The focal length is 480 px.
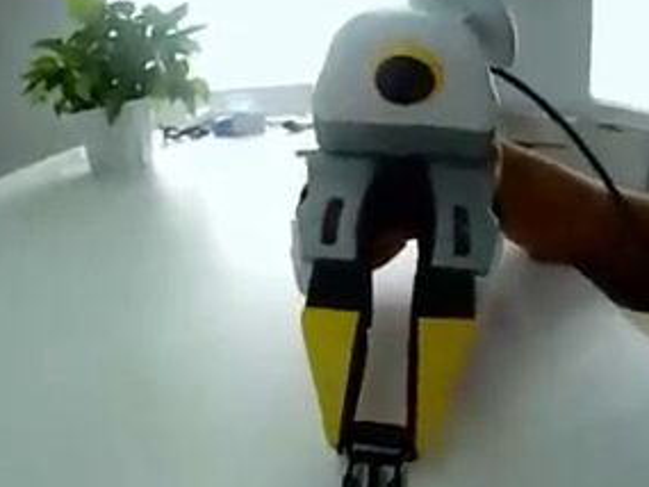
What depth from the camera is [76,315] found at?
285 mm

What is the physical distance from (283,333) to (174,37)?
30.36 inches

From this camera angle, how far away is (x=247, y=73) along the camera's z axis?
7.484 ft

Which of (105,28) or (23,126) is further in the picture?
(23,126)

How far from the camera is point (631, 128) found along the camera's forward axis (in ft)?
6.714

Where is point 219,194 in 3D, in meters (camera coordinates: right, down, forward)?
(-0.125, -0.061, 0.571)

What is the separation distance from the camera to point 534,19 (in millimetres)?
2014

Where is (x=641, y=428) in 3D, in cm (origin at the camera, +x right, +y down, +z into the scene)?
(13.5, 7.4, 16.2)

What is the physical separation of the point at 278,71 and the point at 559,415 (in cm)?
231.5

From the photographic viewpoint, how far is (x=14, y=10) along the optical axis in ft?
6.391

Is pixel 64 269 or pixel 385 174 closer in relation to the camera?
pixel 385 174

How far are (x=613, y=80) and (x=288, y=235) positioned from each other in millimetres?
2361

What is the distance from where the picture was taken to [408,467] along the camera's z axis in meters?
0.155

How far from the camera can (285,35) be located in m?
2.217

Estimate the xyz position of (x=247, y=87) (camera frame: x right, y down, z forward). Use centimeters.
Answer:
(-38.5, -78.1, 229.2)

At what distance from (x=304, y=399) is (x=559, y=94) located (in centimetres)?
237.5

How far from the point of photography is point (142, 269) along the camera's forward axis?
351mm

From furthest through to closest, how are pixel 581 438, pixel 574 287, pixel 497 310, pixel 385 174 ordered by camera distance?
1. pixel 574 287
2. pixel 497 310
3. pixel 385 174
4. pixel 581 438

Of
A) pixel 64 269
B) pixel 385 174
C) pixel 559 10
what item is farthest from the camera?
pixel 559 10

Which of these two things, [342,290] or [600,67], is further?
[600,67]

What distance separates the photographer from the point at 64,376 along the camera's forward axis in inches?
8.54

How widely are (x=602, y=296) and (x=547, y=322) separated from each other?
0.221 ft

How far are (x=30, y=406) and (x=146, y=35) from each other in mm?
790
